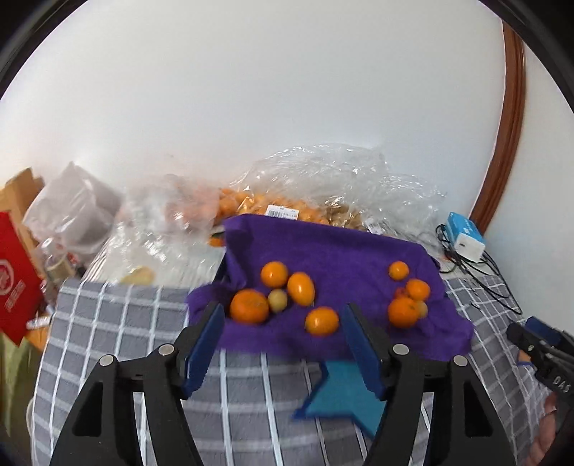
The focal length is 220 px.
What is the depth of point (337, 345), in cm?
19.8
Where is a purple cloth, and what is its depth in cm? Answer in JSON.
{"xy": [337, 251], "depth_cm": 35.7}
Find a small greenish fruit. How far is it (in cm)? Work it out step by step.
Position in the image: (278, 300)
Opposite edges: (273, 289), (282, 310)
Apparent size = √((282 - 273)² + (310 - 289)²) = 23 px
Actual size ≈ 2.6 cm
Distance from the camera = focal length · actual size / apparent size = 220 · 2.6 / 23 = 24.9 cm
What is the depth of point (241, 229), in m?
0.322
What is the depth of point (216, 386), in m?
0.177
